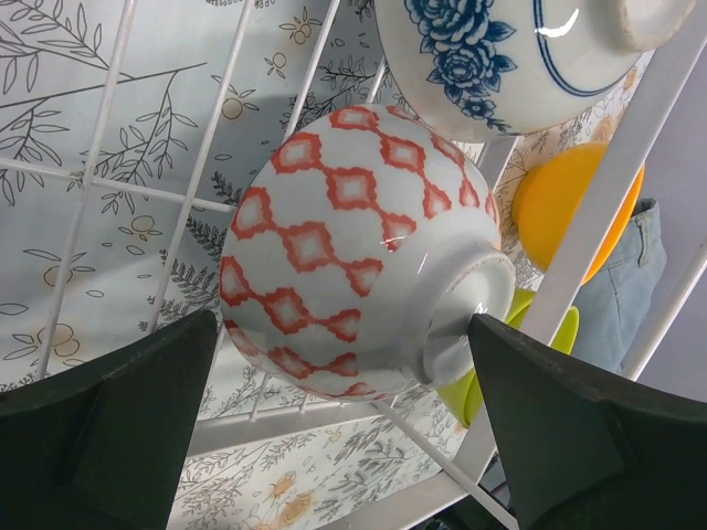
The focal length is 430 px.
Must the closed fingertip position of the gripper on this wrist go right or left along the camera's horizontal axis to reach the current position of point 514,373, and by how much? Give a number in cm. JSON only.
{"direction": "right", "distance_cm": 4.4}

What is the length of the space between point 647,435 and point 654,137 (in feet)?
0.464

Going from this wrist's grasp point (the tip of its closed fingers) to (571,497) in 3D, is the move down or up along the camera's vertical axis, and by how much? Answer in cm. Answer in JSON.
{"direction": "down", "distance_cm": 2.6}

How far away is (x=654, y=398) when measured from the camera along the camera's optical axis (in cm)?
7.6

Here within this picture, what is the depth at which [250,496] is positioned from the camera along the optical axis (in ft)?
0.908

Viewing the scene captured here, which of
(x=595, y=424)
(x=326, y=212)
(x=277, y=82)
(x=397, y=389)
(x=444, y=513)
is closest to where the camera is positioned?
(x=595, y=424)

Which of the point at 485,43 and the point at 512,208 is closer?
the point at 485,43

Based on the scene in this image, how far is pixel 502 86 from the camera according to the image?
13.3cm

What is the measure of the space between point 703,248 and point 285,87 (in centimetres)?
16.2

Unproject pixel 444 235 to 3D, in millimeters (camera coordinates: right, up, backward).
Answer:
(29, 10, -126)

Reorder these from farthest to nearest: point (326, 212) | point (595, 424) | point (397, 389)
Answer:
point (397, 389) > point (326, 212) > point (595, 424)

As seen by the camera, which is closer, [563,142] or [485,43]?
[485,43]

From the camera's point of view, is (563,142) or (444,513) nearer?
(563,142)

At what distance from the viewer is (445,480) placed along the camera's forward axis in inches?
7.56

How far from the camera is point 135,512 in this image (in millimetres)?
95

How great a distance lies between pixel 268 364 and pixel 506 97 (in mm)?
114

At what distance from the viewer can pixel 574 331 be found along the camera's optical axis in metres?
0.319

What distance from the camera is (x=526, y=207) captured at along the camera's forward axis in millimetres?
313

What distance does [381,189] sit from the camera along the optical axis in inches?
4.83

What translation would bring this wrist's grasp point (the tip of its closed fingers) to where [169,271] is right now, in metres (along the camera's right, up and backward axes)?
(-0.070, 0.017, -0.026)

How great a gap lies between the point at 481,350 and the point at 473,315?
0.48 inches

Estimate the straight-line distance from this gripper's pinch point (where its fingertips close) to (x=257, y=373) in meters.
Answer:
0.105

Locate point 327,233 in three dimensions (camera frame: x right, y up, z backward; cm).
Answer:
(-0.5, 1.0, -12.0)

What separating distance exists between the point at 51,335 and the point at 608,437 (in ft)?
0.564

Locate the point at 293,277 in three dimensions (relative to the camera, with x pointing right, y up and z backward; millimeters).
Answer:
(-14, -2, -122)

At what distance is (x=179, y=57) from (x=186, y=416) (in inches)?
4.67

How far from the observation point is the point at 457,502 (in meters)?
0.479
